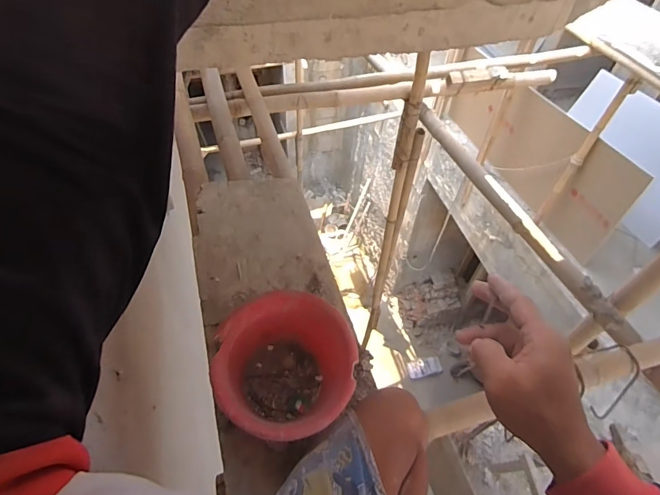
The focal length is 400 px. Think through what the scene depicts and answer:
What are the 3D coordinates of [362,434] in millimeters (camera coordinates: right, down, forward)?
(54, 309, 665)

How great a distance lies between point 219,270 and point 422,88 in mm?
1335

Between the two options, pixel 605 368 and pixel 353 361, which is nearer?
pixel 353 361

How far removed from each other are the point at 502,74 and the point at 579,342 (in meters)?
1.344

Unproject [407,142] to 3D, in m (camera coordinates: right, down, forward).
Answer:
(0.402, -0.548, 2.098)

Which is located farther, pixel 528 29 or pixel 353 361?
pixel 528 29

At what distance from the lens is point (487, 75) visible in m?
1.977

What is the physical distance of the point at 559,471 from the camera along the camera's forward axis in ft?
0.967

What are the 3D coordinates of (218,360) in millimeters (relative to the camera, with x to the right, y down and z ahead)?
(-195, 197, 705)

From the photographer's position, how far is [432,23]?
1.008 m

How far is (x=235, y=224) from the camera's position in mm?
1138

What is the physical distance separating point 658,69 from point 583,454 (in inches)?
107.02

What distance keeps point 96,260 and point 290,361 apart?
67.6cm

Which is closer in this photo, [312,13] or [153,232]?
[153,232]

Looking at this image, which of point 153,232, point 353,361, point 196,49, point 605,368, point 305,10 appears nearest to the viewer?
point 153,232

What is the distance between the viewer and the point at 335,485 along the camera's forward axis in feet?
1.960

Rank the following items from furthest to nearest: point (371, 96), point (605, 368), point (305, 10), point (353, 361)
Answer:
1. point (371, 96)
2. point (605, 368)
3. point (353, 361)
4. point (305, 10)

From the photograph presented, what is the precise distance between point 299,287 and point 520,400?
0.772m

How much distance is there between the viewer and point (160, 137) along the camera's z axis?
0.740 feet

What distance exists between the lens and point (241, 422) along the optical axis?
2.107 feet

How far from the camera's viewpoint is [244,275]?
3.375ft

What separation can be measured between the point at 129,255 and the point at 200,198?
1.005 meters

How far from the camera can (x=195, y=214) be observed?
1178mm
